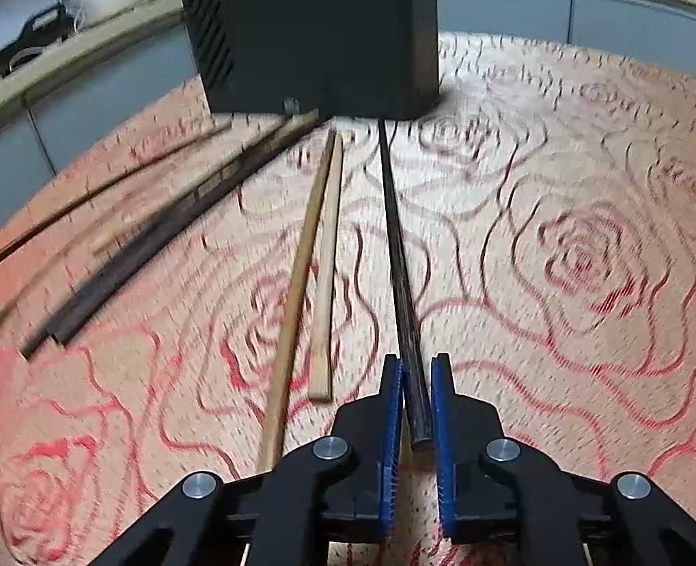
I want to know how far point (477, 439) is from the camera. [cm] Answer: 7.8 centimetres
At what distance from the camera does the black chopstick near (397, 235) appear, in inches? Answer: 7.9 inches
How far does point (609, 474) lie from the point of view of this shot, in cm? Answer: 10.6 centimetres
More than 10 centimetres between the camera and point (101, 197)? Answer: Yes
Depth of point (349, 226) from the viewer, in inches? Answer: 8.4 inches
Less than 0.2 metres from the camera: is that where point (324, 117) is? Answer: No
